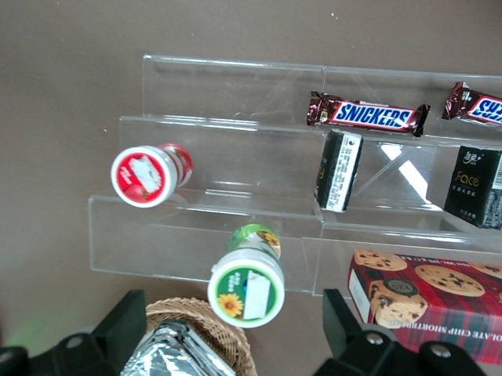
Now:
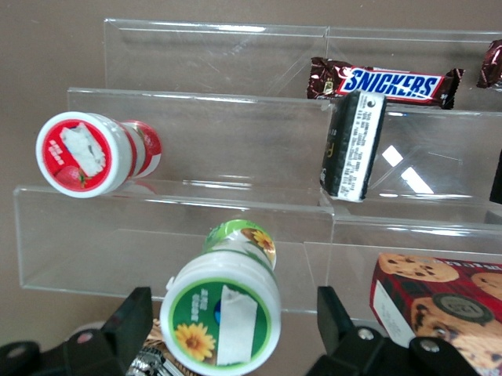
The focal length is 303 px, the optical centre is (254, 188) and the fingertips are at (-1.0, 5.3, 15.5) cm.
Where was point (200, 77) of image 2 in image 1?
[220, 104]
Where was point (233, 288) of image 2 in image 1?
[255, 272]
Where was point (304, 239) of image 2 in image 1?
[302, 235]
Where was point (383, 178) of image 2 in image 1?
[362, 188]
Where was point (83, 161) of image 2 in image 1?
[145, 182]
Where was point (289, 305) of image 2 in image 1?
[289, 286]
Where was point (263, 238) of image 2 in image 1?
[271, 238]
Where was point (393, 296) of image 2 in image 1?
[360, 280]
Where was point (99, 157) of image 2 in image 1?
[156, 180]
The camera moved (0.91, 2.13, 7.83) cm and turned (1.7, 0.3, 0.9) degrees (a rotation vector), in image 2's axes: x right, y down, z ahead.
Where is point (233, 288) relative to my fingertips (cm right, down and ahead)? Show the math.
Match in image 1: (255, 272)
Lens distortion: small
Corrected for the turn = (255, 272) rotated by (-1.7, -0.3, -0.9) degrees = (255, 282)
Shift in x = 255 - 233 = 22 px
Pixels from centre = 255 - 254 = 1 px
Depth = (focal length * move right - pixels from centre * move ahead) / shift = (303 * 0.91 - 1 * 7.83) / 22 = (275.73 - 7.83) / 22 = 267.9 / 22 = 12.2 cm
Right of the camera = (x - centre x) * depth / focal length = (233 - 254) * 12.2 / 303 = -0.8 cm
Down from the camera = (y - centre y) * depth / focal length = (288 - 188) * 12.2 / 303 = 4.0 cm
From the fingertips = (right, down, depth) - fingertips = (-0.8, 4.0, 12.2) - (-1.0, 5.3, 15.5) = (0.2, -1.3, -3.3) cm
If I closed now, would that point be between the fingertips? maybe
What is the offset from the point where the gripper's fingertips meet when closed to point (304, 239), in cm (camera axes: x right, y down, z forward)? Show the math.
Match in image 1: (302, 235)
Lens distortion: small
Corrected for the turn = (302, 235) rotated by (-1.7, -0.3, -0.9) degrees = (301, 243)
Shift in y = 243 - 239 = 4 px, too small to triangulate
Depth ~ 21.6 cm
Right of the camera = (x - centre x) * depth / focal length = (304 - 254) * 21.6 / 303 = 3.6 cm
Down from the camera = (y - centre y) * depth / focal length = (239 - 188) * 21.6 / 303 = 3.6 cm
From the fingertips = (right, down, depth) - fingertips = (3.6, 3.6, 21.6) - (-1.0, 5.3, 15.5) = (4.6, -1.7, 6.1) cm
If I closed now, would that point be between the fingertips? no
